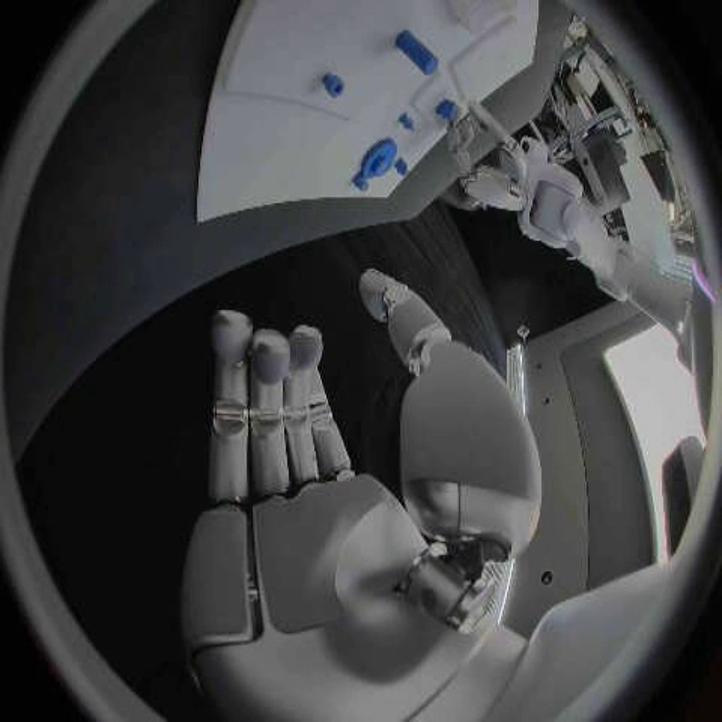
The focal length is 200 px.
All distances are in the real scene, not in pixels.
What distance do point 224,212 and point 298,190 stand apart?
0.319 ft

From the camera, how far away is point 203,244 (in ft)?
0.592

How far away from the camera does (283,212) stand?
24.4 cm

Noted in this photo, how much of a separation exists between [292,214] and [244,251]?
0.082 metres

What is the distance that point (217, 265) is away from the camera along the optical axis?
22.7 cm

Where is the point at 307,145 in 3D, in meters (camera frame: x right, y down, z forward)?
(-0.049, -0.178, 0.163)

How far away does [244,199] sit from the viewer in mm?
169

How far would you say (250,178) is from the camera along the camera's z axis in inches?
5.99

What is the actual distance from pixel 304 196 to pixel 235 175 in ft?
0.379

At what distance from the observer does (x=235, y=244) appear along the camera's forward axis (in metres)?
0.225

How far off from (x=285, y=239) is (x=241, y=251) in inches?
3.24

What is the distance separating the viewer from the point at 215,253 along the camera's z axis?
0.208 metres

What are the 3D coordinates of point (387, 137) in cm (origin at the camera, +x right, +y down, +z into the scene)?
(4.5, -25.1, 22.0)

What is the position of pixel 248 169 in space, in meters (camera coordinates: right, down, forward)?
(-0.098, -0.142, 0.142)

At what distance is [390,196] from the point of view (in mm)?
424

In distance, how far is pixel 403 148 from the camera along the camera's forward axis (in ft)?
0.865
